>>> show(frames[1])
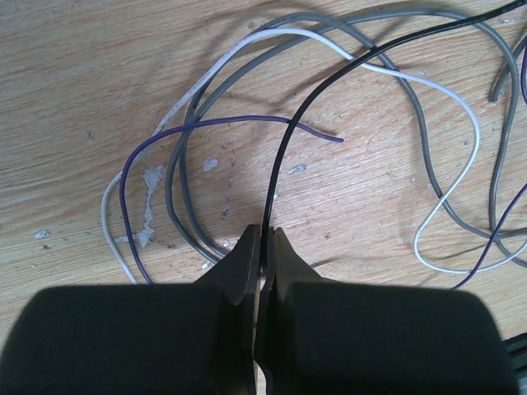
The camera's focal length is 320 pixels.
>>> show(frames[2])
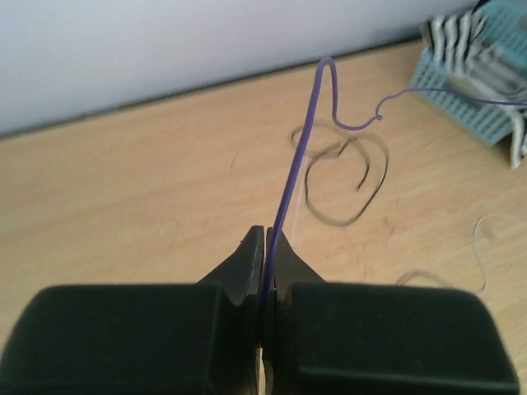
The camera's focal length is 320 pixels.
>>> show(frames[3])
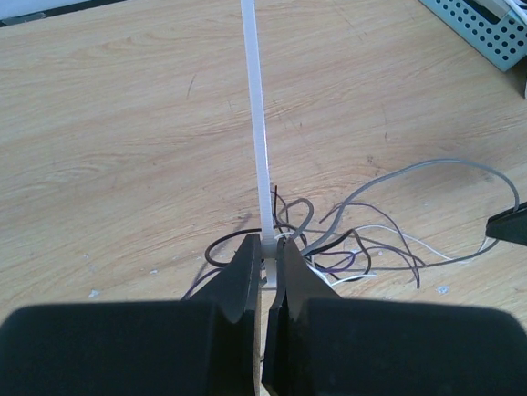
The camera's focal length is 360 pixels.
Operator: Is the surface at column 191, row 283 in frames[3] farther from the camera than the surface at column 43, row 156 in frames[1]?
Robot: yes
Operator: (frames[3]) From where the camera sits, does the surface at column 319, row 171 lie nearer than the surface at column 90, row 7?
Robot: yes
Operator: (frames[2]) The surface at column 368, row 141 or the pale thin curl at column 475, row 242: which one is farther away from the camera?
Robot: the surface at column 368, row 141
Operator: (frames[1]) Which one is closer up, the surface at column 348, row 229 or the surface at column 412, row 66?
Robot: the surface at column 412, row 66
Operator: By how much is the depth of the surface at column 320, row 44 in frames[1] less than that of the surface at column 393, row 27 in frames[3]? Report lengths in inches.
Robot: 16.5 inches
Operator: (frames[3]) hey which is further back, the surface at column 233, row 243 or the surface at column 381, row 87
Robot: the surface at column 381, row 87
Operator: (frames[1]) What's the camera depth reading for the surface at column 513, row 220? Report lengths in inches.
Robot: 7.7 inches
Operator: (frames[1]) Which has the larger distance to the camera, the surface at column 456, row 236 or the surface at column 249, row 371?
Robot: the surface at column 456, row 236
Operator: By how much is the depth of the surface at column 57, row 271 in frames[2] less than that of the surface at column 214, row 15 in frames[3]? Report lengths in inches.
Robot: 3.7 inches
